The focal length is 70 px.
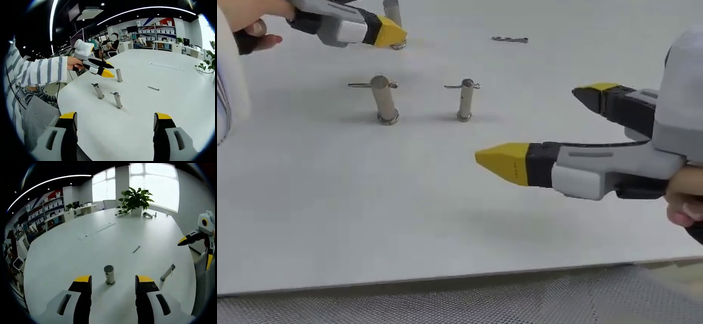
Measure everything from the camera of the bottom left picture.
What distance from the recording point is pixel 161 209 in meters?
1.630

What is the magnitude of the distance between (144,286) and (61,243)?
1.340ft

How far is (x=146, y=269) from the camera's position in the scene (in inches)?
7.55

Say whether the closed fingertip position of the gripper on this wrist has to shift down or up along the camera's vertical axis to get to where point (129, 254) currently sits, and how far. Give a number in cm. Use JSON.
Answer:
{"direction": "up", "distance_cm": 2.5}

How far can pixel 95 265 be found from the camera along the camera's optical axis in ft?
0.701

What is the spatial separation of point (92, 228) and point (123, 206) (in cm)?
44.7

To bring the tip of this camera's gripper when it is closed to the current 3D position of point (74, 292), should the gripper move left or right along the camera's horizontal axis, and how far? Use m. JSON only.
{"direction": "left", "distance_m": 0.047}

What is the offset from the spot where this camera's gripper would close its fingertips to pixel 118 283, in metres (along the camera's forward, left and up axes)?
(0.049, -0.011, -0.041)

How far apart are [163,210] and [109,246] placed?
234.2 cm

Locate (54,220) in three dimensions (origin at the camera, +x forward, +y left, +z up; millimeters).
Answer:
(3093, 3592, 1483)

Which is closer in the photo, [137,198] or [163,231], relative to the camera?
[163,231]

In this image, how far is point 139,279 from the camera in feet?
0.300

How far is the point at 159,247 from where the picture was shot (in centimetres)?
27.6

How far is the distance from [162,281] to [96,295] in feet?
0.613

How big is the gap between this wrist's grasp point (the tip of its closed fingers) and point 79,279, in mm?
59

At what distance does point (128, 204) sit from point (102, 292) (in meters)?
0.821

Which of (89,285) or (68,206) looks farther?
(68,206)

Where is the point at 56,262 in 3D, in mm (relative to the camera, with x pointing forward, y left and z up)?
(214, 225, -70)

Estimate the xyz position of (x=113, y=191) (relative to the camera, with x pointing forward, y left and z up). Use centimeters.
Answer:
(249.7, -4.3, 235.5)

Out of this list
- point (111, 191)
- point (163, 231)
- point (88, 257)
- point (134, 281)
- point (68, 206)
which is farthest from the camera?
point (111, 191)

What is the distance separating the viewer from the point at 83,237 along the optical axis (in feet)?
1.175

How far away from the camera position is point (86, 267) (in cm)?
20.6

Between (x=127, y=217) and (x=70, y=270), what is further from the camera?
(x=127, y=217)

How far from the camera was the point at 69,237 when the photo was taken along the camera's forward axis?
368 mm

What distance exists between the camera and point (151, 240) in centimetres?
32.2

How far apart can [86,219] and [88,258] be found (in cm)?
54.3

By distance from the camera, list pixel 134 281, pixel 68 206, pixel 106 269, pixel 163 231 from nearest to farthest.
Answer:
pixel 106 269, pixel 134 281, pixel 163 231, pixel 68 206
